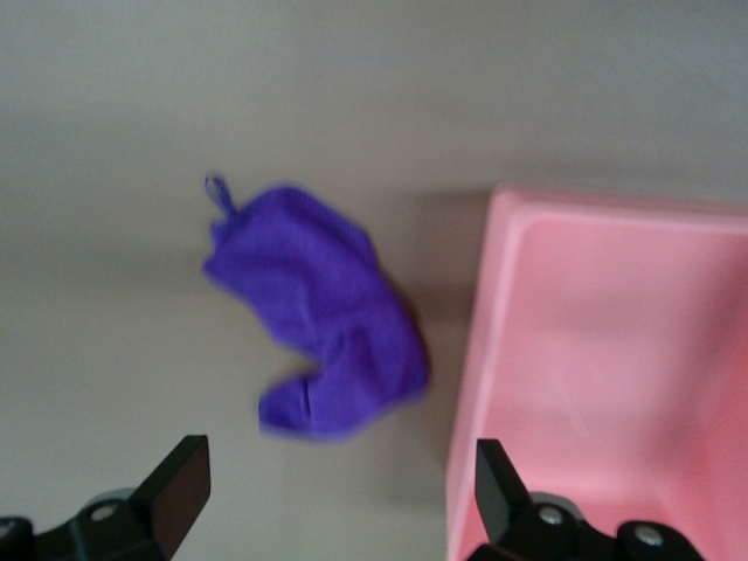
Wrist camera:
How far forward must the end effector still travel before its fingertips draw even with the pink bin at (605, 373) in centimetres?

22.1 cm

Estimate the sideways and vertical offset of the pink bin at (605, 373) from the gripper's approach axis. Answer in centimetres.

21.2 cm right, then 4.5 cm down

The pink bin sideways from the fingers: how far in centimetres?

21.2 cm right

